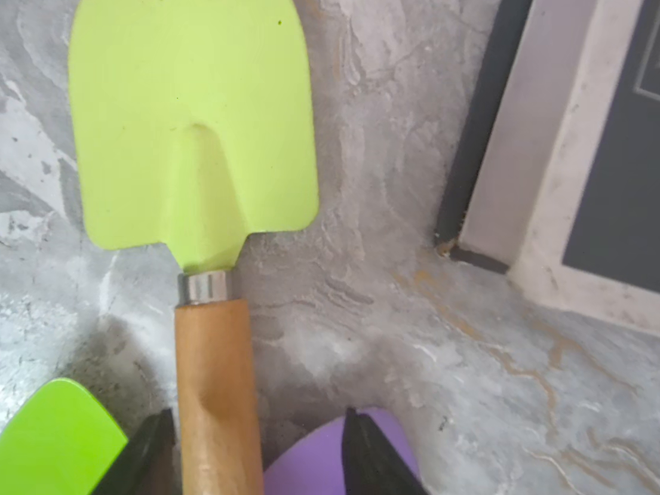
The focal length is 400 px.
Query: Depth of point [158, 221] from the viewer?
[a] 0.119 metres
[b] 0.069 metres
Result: a
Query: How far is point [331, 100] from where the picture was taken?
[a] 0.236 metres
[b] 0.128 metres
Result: b
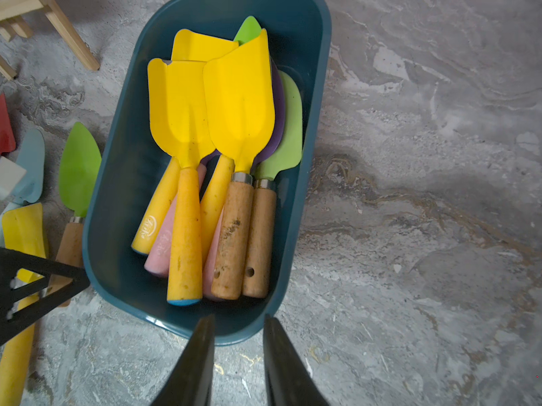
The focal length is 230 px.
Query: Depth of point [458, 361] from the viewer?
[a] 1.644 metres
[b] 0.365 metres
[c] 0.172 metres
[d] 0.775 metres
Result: c
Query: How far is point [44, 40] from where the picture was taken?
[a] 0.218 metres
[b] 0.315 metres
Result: b
